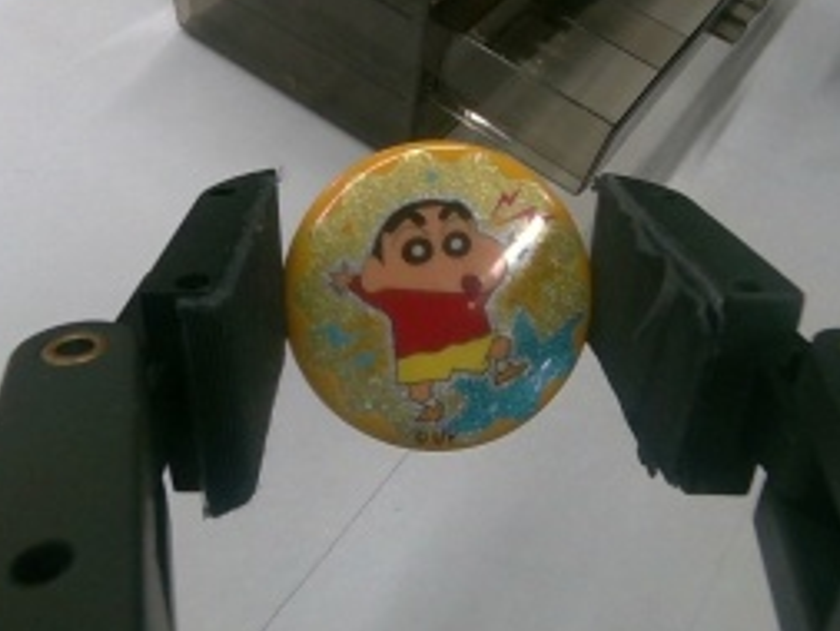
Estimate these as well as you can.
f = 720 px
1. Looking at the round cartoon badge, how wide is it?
39 mm
